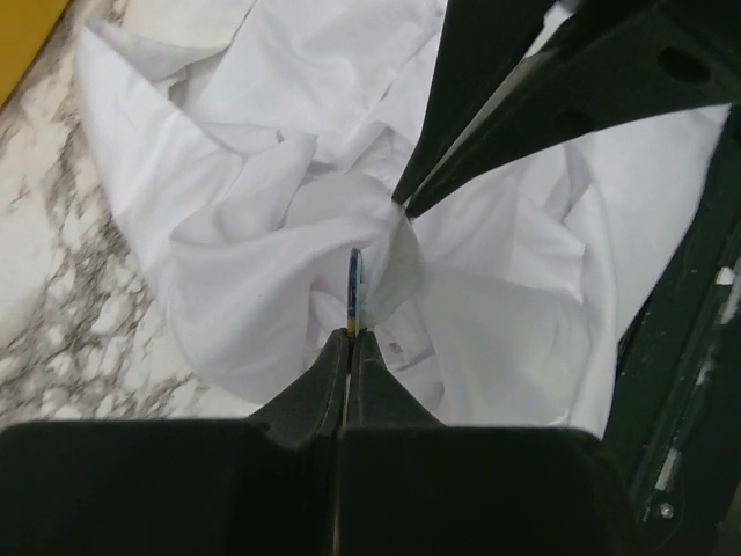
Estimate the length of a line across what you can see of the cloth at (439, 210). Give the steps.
True span ≈ 46.5 cm
Opposite edges: (101, 174), (679, 237)
Apparent span = √((679 - 101)² + (237 - 174)²) = 581 px
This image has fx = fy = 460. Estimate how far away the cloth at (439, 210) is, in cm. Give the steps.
Depth = focal length · true span / apparent span = 460 · 46.5 / 581 = 36.8 cm
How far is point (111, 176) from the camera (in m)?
0.313
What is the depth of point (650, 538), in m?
0.367
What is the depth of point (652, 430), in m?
0.377
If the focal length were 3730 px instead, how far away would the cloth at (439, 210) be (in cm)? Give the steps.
Depth = focal length · true span / apparent span = 3730 · 46.5 / 581 = 298.5 cm
